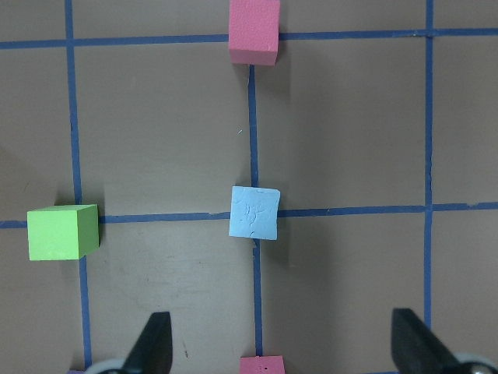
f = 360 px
[INFO] fingers-to-block near [253, 27] vertical offset, tool frame: Up 22.5 cm.
[INFO] the block near [253, 27] L-R distance from jaws: Left 1.0 cm.
[INFO] axial distance tip to the block near [253, 27]: 30.9 cm.
